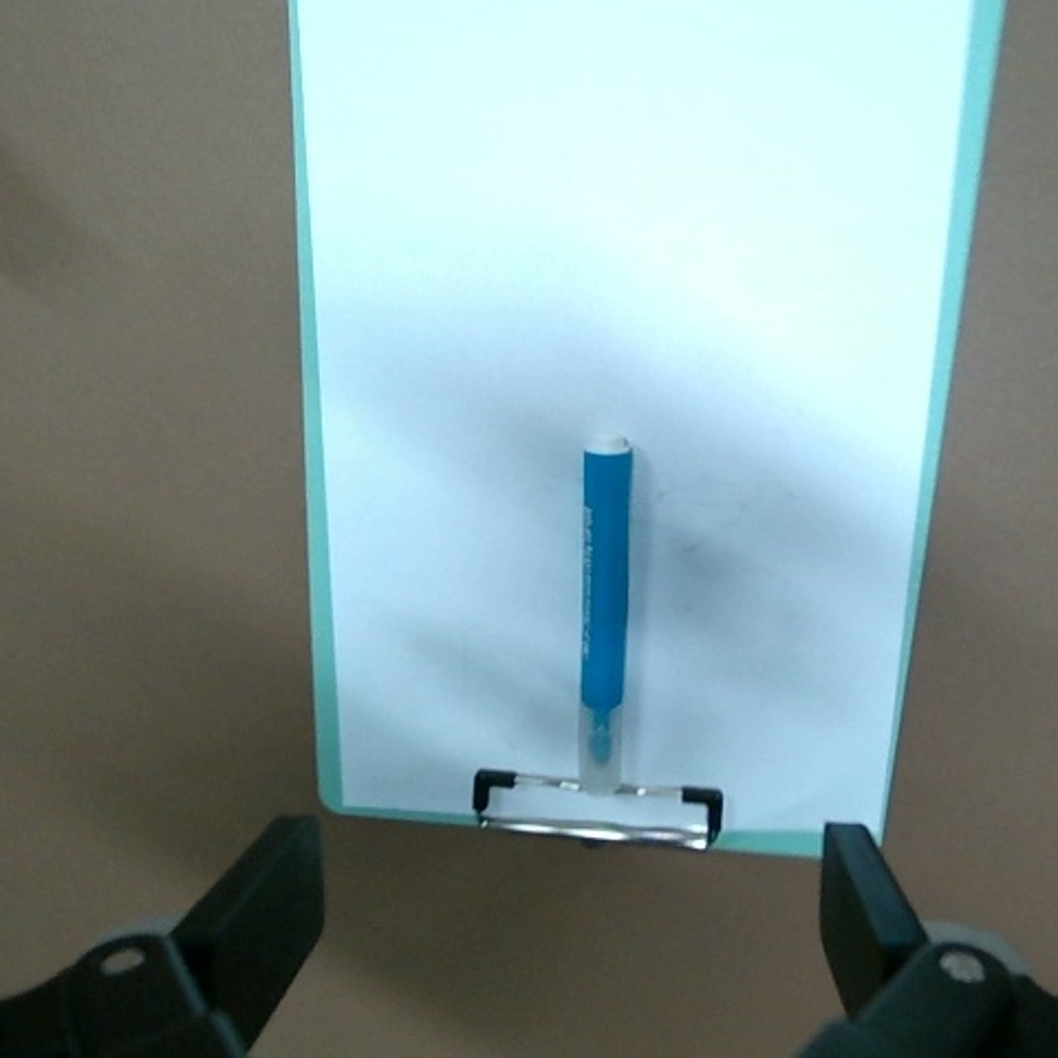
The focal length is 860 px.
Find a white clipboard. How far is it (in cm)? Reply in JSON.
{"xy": [631, 223], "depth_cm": 27.9}
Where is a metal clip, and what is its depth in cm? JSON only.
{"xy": [598, 807], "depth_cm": 32.9}
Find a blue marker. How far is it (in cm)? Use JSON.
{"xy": [607, 609], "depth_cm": 30.0}
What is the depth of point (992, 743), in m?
0.317
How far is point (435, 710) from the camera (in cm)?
32.7
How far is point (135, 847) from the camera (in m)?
0.354
